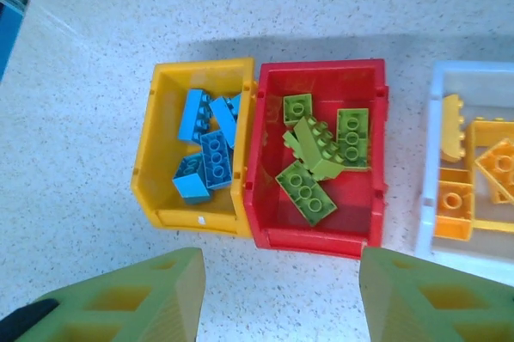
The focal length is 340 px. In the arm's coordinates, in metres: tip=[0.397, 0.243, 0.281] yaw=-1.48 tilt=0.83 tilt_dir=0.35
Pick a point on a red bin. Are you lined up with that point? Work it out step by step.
Red bin: pixel (318, 240)
Where the gripper would land if lowered vertically: (349, 258)
Error right in the image ≈ -0.027 m
Error up in the image ≈ 0.016 m
Image right, in the arm's axes = (cos(yaw), sin(yaw)) = (cos(-1.48), sin(-1.48)) = (0.091, -0.996)
Image up, in the arm's axes = (-sin(yaw), cos(yaw)) = (0.996, 0.091)
Move = error right × image right + error up × image up = -0.027 × (0.091, -0.996) + 0.016 × (0.996, 0.091) = (0.013, 0.028) m
Goal = tip + move = (0.397, 0.243) + (0.013, 0.028) = (0.410, 0.271) m
Distance to move = √(0.013² + 0.028²) = 0.031 m
Lined up (within 0.02 m)? 0.031 ≥ 0.02, so no
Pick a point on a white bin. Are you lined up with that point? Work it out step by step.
White bin: pixel (430, 155)
Where the gripper would land if lowered vertically: (349, 258)
Error right in the image ≈ 0.073 m
Error up in the image ≈ 0.079 m
Image right, in the arm's axes = (cos(yaw), sin(yaw)) = (cos(-1.48), sin(-1.48)) = (0.091, -0.996)
Image up, in the arm's axes = (-sin(yaw), cos(yaw)) = (0.996, 0.091)
Move = error right × image right + error up × image up = 0.073 × (0.091, -0.996) + 0.079 × (0.996, 0.091) = (0.085, -0.066) m
Goal = tip + move = (0.397, 0.243) + (0.085, -0.066) = (0.482, 0.177) m
Distance to move = √(0.085² + (-0.066)²) = 0.108 m
Lined up (within 0.02 m)? 0.108 ≥ 0.02, so no
